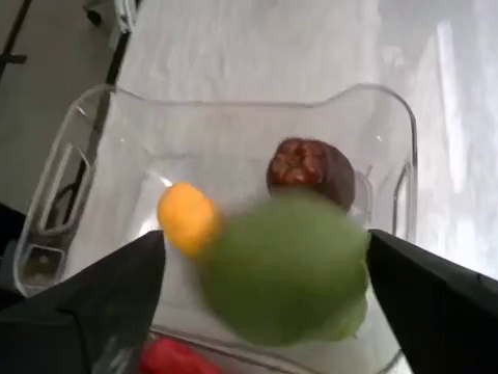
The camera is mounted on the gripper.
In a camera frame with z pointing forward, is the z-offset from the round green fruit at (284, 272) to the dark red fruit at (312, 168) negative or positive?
positive

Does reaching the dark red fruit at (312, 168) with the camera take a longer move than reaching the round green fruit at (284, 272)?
yes

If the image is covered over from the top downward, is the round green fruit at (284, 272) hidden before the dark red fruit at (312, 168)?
no

